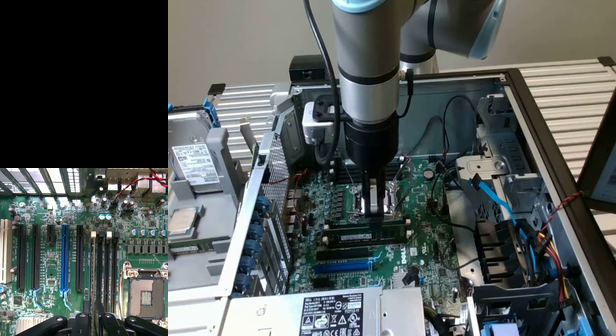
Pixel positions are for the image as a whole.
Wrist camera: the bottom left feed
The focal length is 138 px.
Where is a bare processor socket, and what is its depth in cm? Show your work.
Pixel: (147, 295)
Edges: (129, 297), (163, 298)
Size in the image = √((163 − 129)² + (298 − 297)²) = 34 px
Physical size ≈ 5.0 cm
Distance = focal length × physical size ÷ size in the image = 138 × 5.0 ÷ 34 = 20.3 cm
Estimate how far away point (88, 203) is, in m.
0.200
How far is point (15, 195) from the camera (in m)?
0.199
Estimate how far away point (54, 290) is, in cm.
19.8
